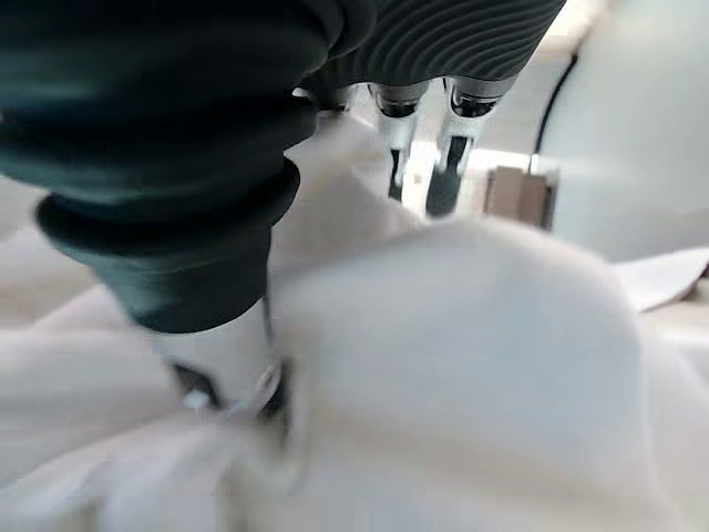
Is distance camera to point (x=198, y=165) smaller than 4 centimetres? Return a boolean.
False
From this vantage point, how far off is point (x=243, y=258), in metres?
Roughly 0.075 metres.
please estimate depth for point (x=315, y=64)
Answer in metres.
That's 0.064 metres.
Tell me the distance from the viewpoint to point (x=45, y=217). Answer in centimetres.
7.1 centimetres.
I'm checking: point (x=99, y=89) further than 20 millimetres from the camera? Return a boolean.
True
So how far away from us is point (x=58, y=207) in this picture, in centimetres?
Its depth is about 6.5 centimetres.
